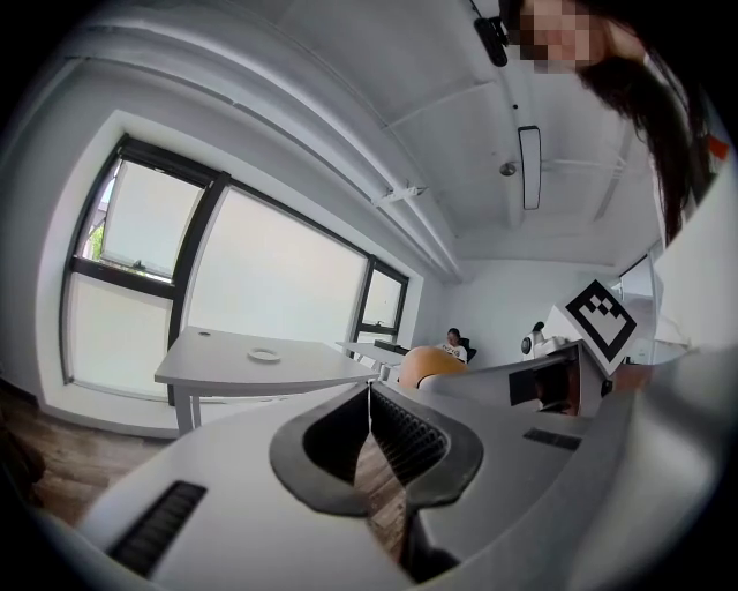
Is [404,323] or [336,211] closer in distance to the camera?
[336,211]

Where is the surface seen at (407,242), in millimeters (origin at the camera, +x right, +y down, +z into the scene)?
(467, -659, 2082)

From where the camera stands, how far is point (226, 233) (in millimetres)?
1011

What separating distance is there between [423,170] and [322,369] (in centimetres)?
252.2

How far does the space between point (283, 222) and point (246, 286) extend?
24.31 inches

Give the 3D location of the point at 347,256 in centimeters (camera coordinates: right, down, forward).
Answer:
(-25.0, -43.8, 190.7)

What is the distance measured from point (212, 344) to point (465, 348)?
9.984 feet

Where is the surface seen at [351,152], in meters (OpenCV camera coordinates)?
(-0.126, -0.953, 0.963)

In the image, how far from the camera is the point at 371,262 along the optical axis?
2.070 m

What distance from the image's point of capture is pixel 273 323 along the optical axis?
1.360 m

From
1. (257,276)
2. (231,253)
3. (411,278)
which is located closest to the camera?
(231,253)

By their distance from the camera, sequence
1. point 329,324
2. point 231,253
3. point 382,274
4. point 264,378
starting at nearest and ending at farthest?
point 264,378
point 231,253
point 329,324
point 382,274

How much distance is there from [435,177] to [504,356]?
2.943 metres

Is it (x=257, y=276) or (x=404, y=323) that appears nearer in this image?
(x=257, y=276)

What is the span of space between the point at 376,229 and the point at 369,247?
0.243m

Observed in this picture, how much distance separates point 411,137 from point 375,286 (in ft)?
6.036

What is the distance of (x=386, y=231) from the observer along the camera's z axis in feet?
6.003

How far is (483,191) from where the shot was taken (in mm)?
2006

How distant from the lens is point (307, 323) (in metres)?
1.606

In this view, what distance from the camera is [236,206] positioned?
40.46 inches

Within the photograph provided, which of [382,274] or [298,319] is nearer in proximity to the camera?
[298,319]

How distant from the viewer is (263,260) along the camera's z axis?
125.1 cm

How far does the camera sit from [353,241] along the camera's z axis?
1.813 m
